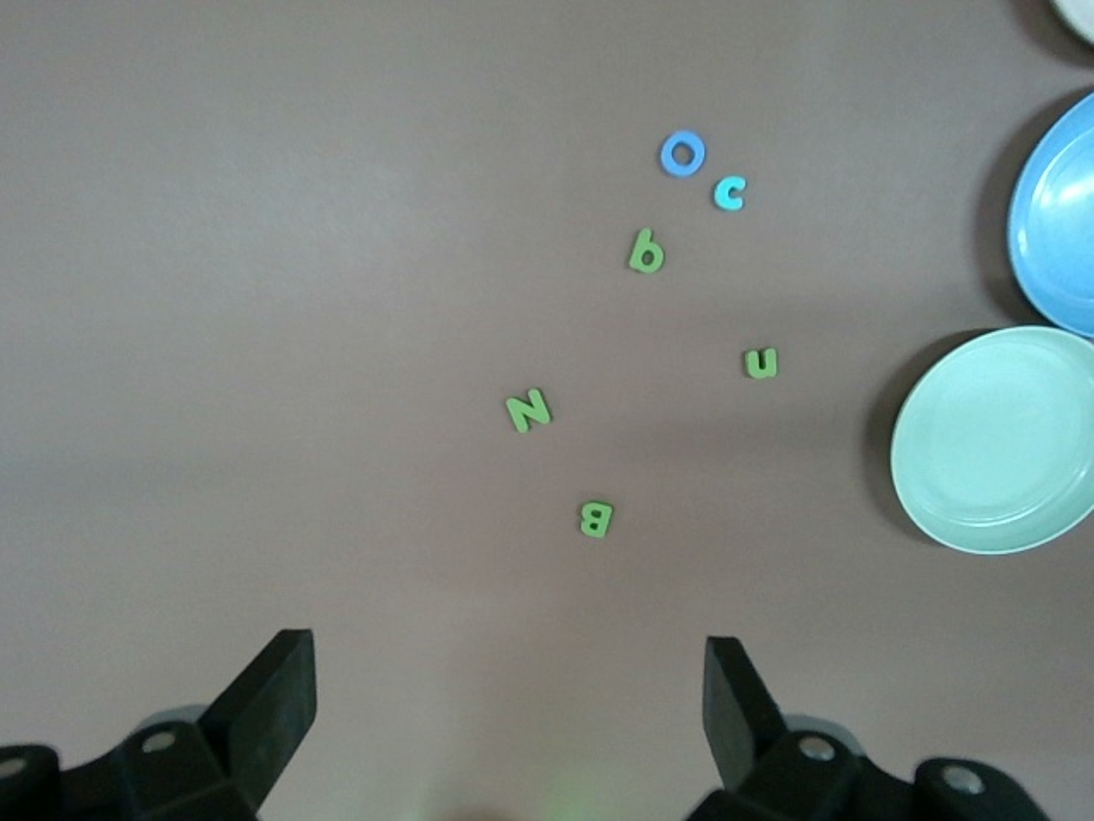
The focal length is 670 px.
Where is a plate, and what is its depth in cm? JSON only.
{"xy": [994, 437], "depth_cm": 57.2}
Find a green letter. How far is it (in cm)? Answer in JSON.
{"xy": [646, 257], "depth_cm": 53.9}
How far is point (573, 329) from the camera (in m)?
0.554
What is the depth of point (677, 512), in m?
0.593
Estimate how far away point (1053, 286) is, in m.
0.540
